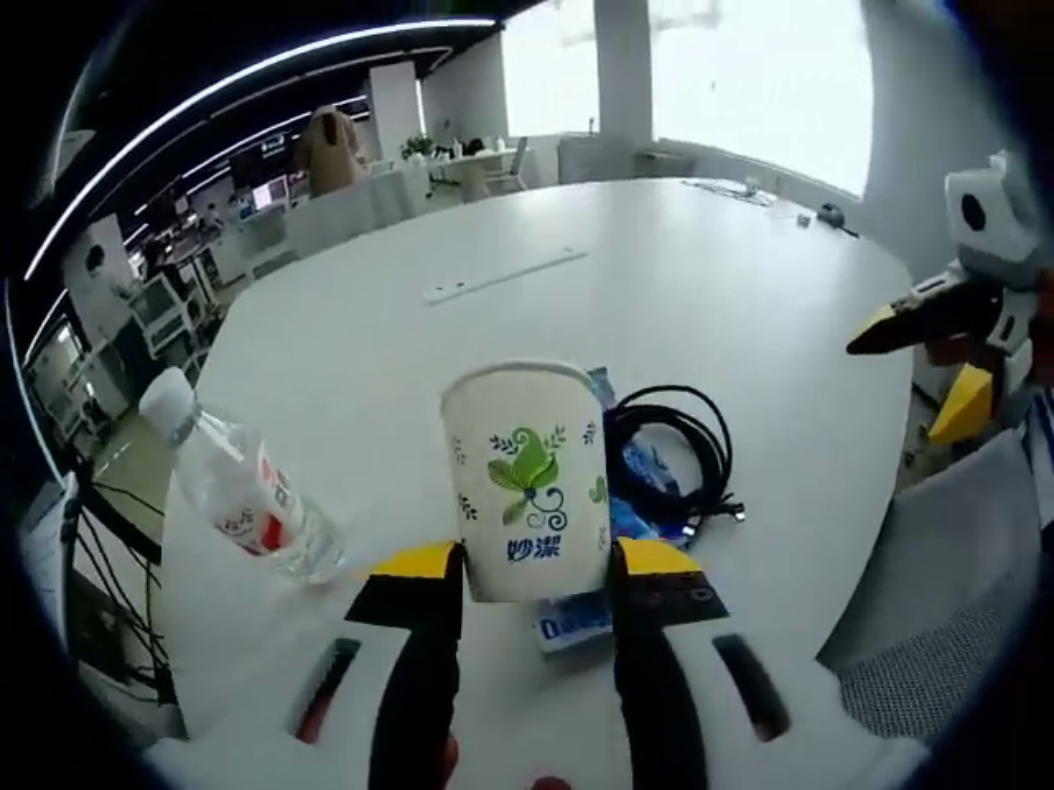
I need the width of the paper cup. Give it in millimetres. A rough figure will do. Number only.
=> 51
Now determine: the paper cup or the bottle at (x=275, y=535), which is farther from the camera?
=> bottle
